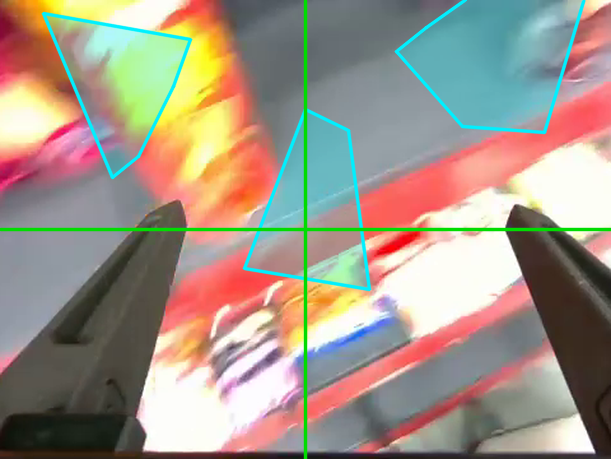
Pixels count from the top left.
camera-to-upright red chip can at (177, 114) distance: 22.8 centimetres
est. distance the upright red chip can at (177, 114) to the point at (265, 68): 23.4 centimetres
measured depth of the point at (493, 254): 68.9 centimetres
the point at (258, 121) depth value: 38.8 centimetres
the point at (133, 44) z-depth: 19.6 centimetres
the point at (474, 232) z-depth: 69.7 centimetres
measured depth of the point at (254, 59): 44.7 centimetres
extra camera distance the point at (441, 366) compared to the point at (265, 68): 59.6 centimetres
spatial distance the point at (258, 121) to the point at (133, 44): 19.6 centimetres
